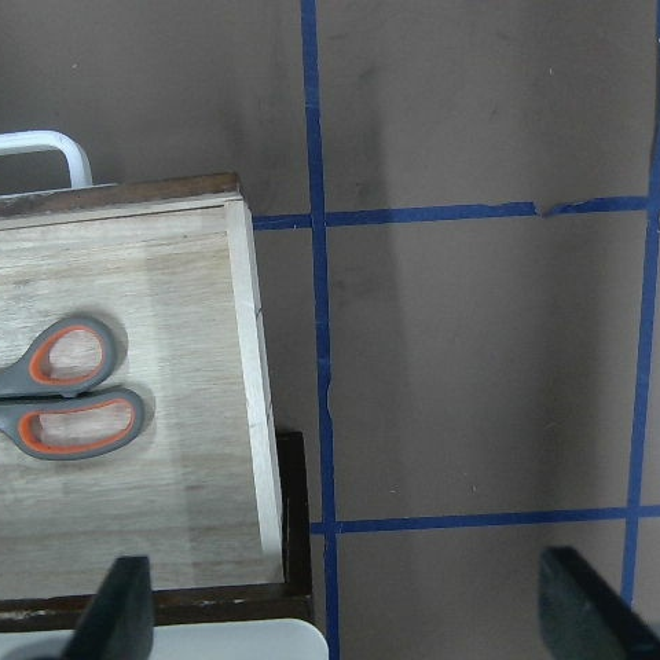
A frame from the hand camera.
Q1. If I'm looking through this camera, how far away is the scissors seen at (32, 399)?
A1. The depth is 35.7 cm.

Q2. Sideways adjustment for the scissors seen at (32, 399)?
A2. Maybe 16.0 cm left.

